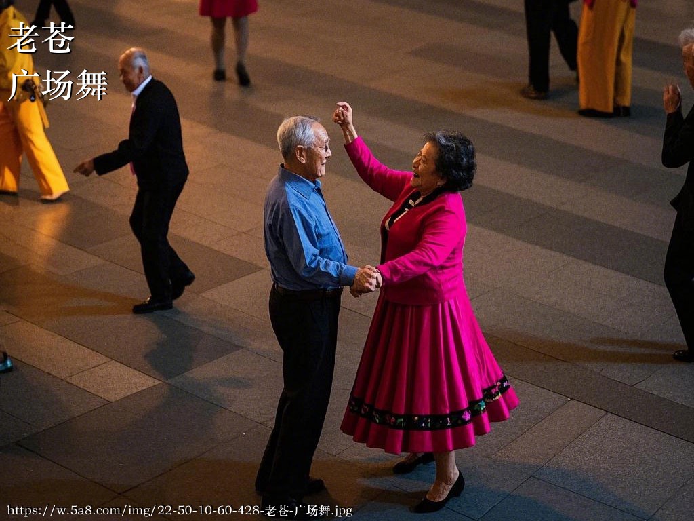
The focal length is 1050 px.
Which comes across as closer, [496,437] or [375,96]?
[496,437]

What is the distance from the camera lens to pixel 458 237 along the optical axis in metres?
4.66

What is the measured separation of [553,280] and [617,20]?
4.17 meters

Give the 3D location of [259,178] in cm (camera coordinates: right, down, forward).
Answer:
(-75, -71, 903)

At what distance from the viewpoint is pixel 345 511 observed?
494 cm

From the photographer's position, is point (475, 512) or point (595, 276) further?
point (595, 276)

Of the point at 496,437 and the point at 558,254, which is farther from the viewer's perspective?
the point at 558,254

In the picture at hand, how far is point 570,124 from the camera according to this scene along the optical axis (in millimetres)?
10688

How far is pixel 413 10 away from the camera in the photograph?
1438 cm

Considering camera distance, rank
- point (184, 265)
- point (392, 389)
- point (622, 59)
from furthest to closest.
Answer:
point (622, 59), point (184, 265), point (392, 389)

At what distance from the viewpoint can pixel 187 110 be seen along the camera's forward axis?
10.5 metres

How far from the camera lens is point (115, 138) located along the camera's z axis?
9.71 meters

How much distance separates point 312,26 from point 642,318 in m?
7.79

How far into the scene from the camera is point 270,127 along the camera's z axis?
1017cm

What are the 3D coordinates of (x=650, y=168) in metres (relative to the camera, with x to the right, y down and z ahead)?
(2.78, -0.84, 9.63)

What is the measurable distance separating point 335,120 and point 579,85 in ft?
23.1

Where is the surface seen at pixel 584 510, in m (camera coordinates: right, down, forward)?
(1.12, 1.18, 4.98)

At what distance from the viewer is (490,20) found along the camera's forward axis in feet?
46.8

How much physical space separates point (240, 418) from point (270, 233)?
146 centimetres

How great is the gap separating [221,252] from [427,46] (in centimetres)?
620

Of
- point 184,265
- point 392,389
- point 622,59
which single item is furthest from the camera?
point 622,59

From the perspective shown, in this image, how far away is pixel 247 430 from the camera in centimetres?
556

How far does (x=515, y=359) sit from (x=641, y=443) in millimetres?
1055
